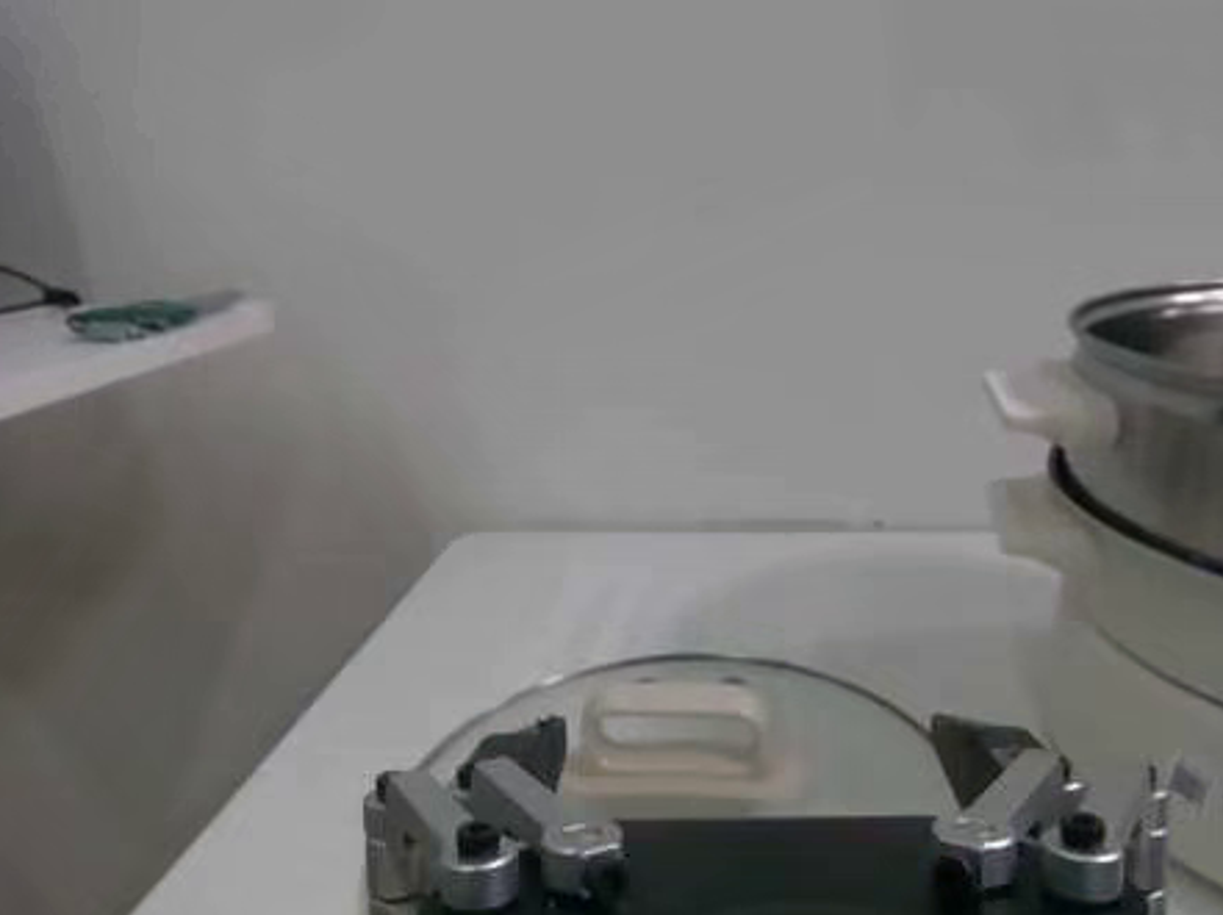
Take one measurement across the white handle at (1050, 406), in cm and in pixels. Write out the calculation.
Real span ~ 4.6 cm
Edges: (996, 406), (1113, 406)
Apparent span = 1113 - 996 = 117 px
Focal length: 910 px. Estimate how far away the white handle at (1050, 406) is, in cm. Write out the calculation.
Distance = focal length * real span / apparent span = 910 * 4.6 / 117 = 35.8 cm
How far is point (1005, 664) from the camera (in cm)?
55.9
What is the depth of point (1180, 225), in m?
0.656
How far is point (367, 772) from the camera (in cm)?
48.8
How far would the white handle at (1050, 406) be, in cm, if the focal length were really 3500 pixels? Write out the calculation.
Distance = focal length * real span / apparent span = 3500 * 4.6 / 117 = 137.6 cm
